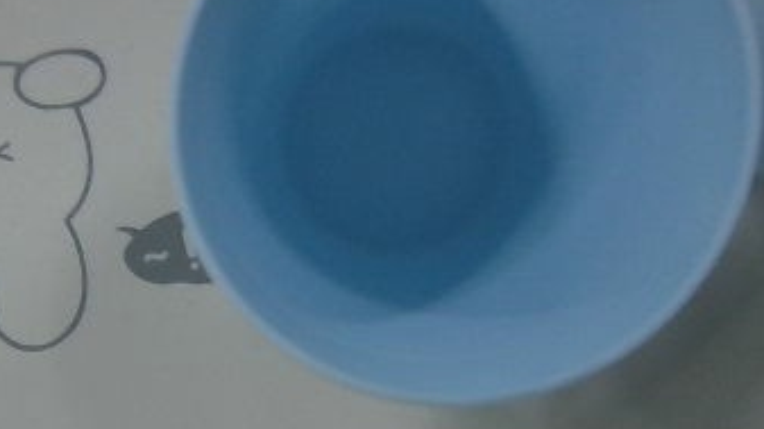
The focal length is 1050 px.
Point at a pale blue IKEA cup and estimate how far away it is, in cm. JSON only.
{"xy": [465, 114], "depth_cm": 21.7}
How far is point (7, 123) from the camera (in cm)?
22.2
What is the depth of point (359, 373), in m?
0.14
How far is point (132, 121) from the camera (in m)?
0.22
